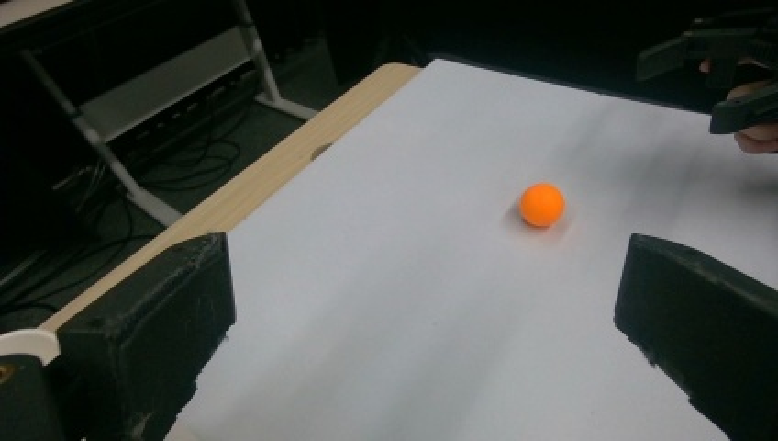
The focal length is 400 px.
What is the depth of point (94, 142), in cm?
137.0
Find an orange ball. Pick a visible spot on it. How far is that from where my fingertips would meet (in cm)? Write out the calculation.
Where the fingertips would meet: at (425, 243), depth ≈ 11.2 cm
Orange ball: at (542, 204), depth ≈ 35.7 cm
Ahead = object depth − fingertip depth = 35.7 − 11.2 = 24.5 cm
Right of the fingertips ≈ 12.9 cm
Down from the fingertips ≈ -2.0 cm
Straight-line distance = √(ahead² + right² + down²) = √(24.5² + 12.9² + (-2.0)²) = 27.8 cm
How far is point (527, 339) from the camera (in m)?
0.309
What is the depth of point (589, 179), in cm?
41.7
